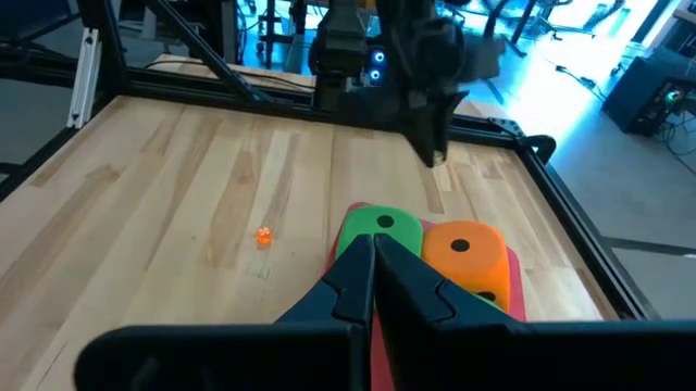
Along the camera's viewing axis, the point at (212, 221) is 42.7 centimetres out.
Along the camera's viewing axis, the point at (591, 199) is 210.8 centimetres out.
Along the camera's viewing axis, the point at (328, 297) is 6.7 centimetres out.
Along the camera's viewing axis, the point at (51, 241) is 37.0 centimetres out.
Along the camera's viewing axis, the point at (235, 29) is 151.8 centimetres out.
